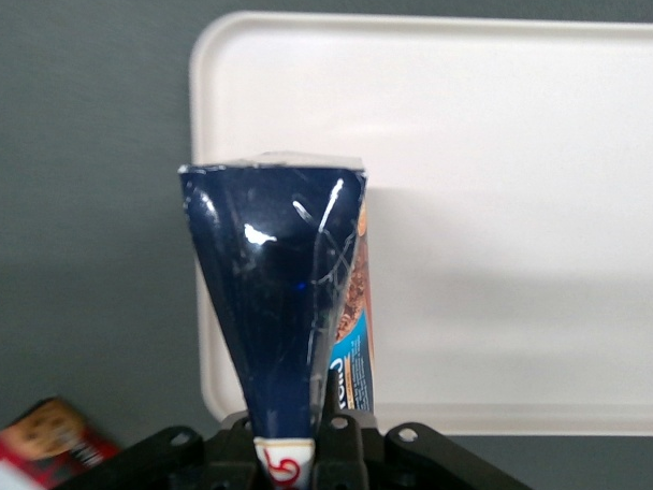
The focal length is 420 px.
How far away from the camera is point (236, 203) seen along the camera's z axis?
7.9cm

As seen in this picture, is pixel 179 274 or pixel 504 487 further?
pixel 179 274

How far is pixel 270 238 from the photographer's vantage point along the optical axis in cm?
7.8

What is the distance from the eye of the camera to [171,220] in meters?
0.208

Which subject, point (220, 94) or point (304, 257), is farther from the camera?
point (220, 94)

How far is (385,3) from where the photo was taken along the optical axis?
0.191 m

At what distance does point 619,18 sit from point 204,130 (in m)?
0.198

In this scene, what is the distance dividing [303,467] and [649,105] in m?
0.220

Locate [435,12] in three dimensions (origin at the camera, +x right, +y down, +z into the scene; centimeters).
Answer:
(5.0, -10.7, 19.1)

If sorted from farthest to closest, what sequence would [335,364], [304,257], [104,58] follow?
1. [104,58]
2. [335,364]
3. [304,257]

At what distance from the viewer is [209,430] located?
22.3cm

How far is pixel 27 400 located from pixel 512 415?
0.262m

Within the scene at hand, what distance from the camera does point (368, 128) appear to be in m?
0.198

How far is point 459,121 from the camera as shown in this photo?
19.7cm

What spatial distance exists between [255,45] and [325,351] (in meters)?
0.160

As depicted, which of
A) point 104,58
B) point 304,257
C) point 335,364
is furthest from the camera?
point 104,58

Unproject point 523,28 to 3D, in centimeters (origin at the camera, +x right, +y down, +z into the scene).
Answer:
(9.1, -10.0, 19.1)

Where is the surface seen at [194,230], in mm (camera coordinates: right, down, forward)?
(-26, -3, 81)

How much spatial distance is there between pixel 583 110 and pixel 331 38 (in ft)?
0.405

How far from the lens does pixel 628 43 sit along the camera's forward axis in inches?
7.48

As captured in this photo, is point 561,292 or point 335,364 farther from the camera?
point 561,292

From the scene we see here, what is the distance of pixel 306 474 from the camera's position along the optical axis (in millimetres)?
90

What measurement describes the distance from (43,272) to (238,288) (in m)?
0.186
